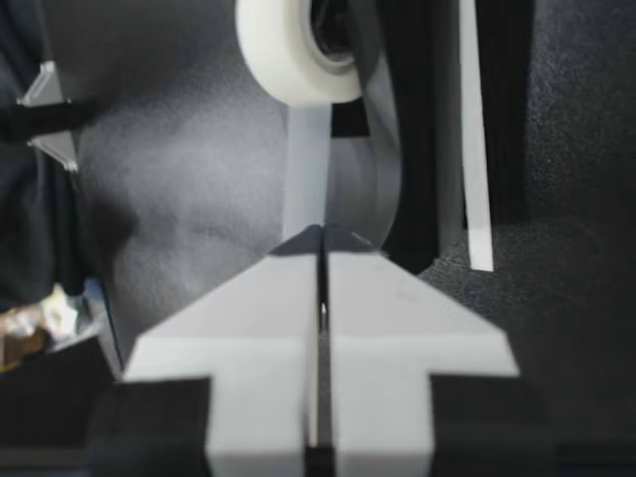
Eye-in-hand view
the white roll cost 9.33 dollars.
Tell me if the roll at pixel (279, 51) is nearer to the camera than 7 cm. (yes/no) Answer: No.
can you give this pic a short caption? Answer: gripper over a roll of tape
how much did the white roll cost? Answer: it cost 9.33 dollars.
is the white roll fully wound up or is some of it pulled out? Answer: a strip of it looks pulled out, hanging below the roll.
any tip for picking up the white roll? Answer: grip it gently by the rim
